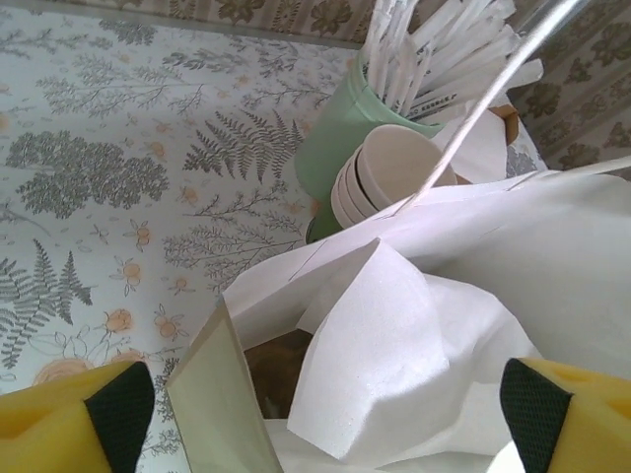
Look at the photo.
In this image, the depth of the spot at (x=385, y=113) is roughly 32 cm.
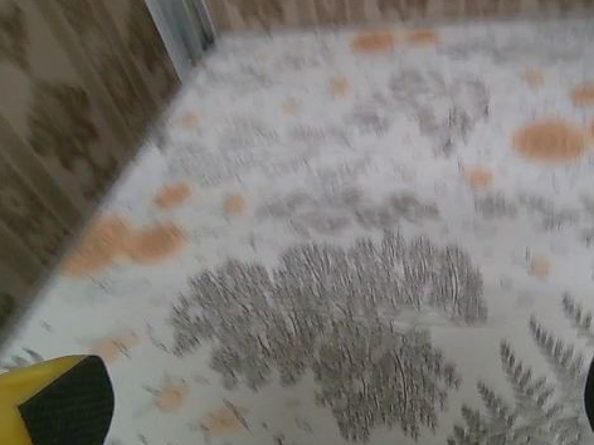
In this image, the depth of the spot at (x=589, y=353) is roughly 20 cm.
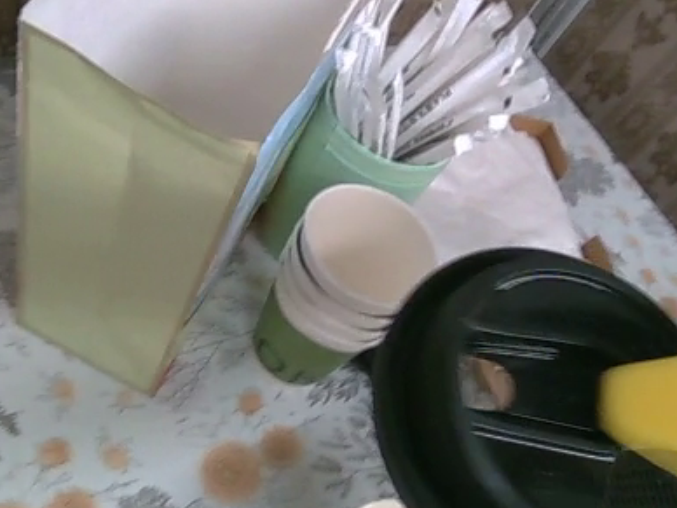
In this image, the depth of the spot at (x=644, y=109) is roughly 90 cm.
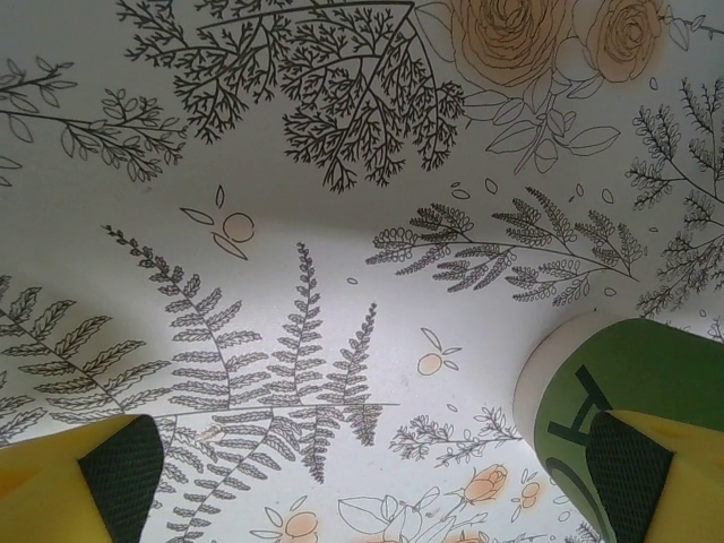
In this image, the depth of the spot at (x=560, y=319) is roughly 16 cm.
